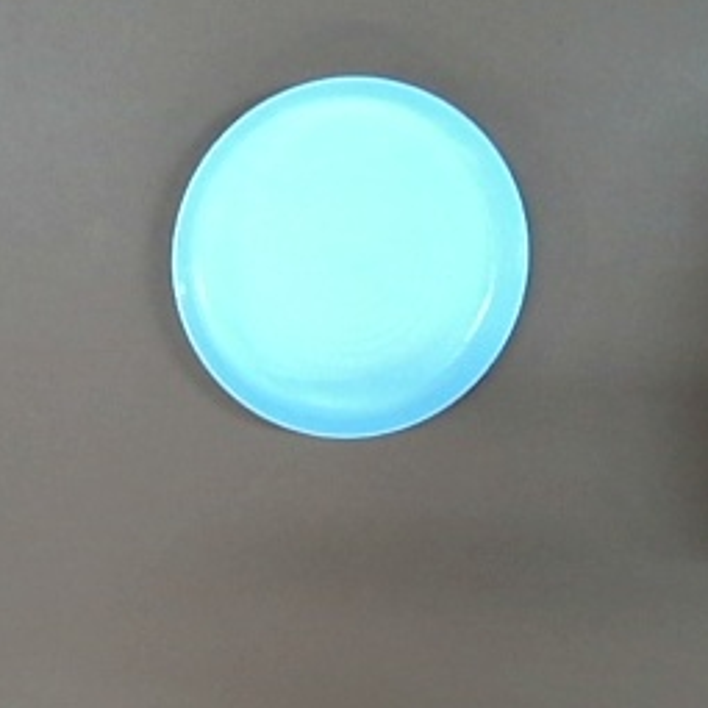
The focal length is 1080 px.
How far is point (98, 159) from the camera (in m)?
0.564
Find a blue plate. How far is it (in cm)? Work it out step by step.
Position in the image: (351, 231)
Opposite edges: (351, 79), (351, 437)
Apparent size = 437 - 79 = 358 px
True size ≈ 18.4 cm
Distance from the camera = focal length * true size / apparent size = 1080 * 18.4 / 358 = 55.5 cm
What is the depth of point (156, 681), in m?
0.628
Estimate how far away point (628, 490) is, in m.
0.604
